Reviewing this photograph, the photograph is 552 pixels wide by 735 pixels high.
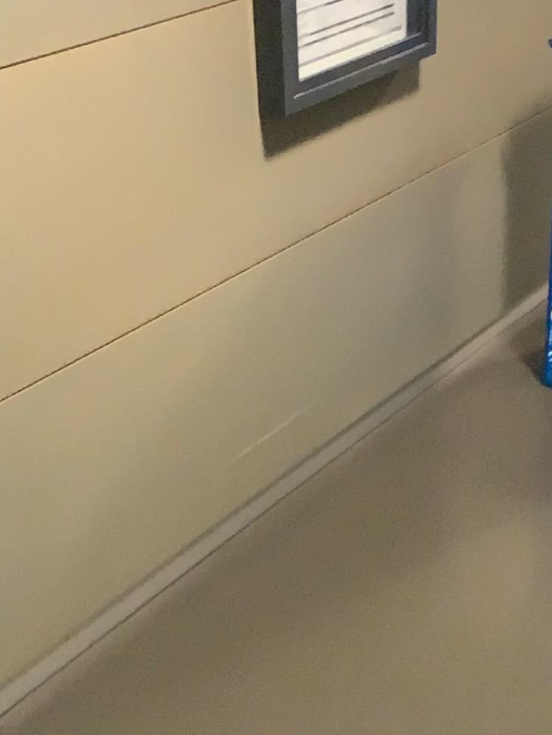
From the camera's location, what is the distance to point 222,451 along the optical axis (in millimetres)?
2444

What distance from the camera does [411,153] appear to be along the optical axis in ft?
8.98

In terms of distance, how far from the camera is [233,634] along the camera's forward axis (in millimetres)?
2275

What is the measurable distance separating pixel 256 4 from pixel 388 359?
0.99 meters

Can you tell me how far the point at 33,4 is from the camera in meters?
1.77

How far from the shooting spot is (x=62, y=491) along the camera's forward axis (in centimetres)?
209

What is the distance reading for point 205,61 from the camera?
2.12m

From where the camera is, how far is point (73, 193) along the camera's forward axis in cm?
193

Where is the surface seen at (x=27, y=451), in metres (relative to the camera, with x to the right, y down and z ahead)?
(-0.41, 0.14, 1.99)

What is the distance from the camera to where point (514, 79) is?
303 centimetres

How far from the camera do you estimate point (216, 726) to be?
2.06 meters

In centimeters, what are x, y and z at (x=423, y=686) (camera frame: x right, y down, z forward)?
(25, 55, 213)

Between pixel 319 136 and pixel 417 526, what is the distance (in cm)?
83

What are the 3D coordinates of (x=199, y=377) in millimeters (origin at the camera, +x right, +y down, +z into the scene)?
(-146, 18, 2323)
